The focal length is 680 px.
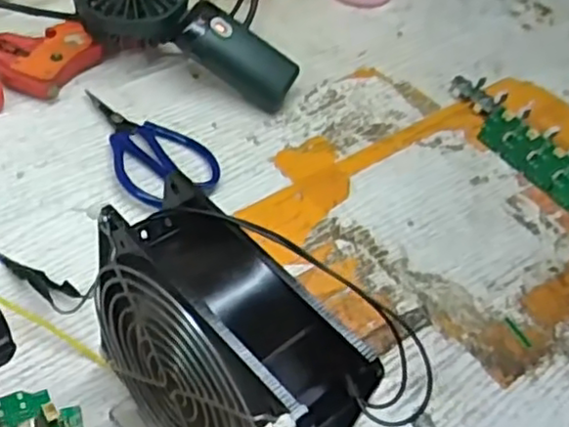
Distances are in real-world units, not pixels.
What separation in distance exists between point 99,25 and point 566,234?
352mm

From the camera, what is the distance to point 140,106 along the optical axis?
0.493m

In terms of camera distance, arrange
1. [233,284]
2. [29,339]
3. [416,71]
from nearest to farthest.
[233,284] < [29,339] < [416,71]

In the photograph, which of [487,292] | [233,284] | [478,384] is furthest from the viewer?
[487,292]

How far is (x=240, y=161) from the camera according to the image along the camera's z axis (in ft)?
1.566

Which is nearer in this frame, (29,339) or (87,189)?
(29,339)

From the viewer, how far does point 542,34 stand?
2.115 feet

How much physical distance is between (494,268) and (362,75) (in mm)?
197

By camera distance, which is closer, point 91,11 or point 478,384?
point 478,384

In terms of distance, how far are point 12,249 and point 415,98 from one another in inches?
13.10

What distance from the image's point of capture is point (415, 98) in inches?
21.94

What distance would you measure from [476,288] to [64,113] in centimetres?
30.1

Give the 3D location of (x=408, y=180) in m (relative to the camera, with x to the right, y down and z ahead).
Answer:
(0.084, -0.024, 0.493)

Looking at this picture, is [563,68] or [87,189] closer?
[87,189]

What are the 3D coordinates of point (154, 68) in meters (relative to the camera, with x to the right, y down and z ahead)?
(-0.103, -0.115, 0.526)

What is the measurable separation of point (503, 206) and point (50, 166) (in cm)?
31.0

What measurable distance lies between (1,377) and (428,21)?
1.575 ft

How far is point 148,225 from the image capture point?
0.277 metres

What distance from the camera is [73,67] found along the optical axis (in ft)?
1.613

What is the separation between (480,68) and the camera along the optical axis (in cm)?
59.5

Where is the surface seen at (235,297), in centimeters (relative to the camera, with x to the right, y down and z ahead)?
(-1.9, 3.0, 24.7)

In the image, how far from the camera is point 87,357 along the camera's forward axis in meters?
0.354

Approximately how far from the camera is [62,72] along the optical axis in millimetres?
480
